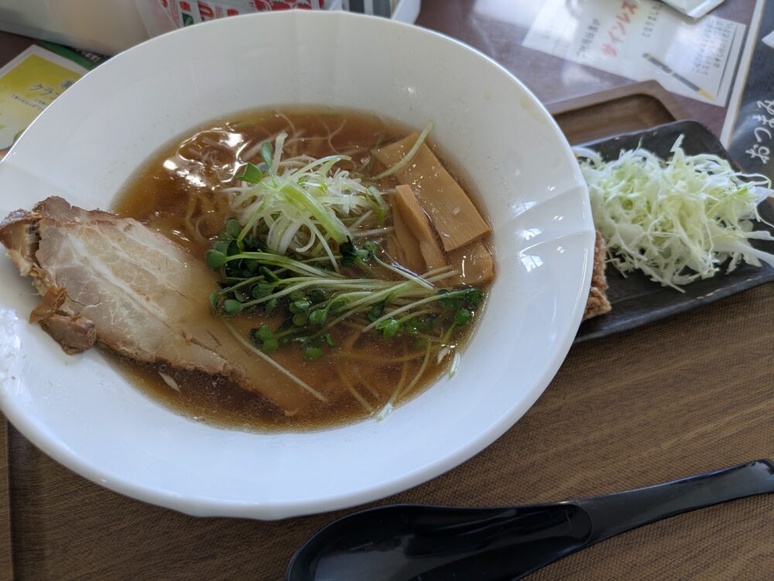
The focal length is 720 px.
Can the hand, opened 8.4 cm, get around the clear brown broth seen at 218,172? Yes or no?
No.
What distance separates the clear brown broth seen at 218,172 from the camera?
Depth: 323 mm.
